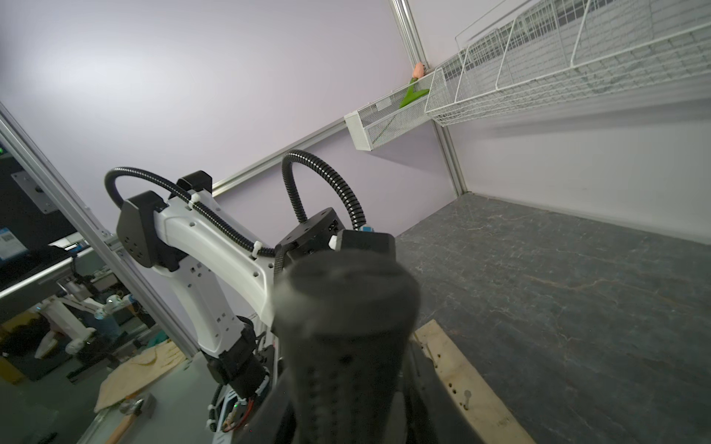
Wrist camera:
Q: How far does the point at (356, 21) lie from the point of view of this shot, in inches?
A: 28.7
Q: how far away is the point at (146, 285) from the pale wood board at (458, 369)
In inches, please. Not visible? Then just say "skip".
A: 31.0
